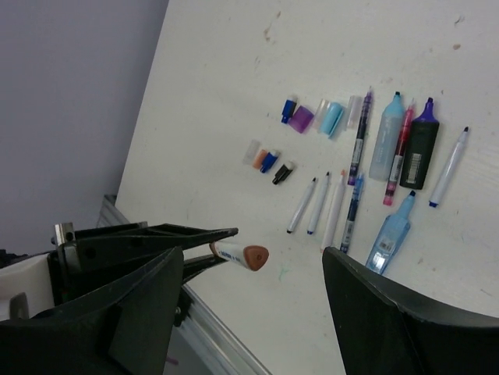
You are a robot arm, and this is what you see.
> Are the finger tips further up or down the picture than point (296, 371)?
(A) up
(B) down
A
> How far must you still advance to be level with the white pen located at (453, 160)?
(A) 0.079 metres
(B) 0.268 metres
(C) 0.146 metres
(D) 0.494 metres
C
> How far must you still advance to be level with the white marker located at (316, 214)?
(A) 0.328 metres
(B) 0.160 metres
B
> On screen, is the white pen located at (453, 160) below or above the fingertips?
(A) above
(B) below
A
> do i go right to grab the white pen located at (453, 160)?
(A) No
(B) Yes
B
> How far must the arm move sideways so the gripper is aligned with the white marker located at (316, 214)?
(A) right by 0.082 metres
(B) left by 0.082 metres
A
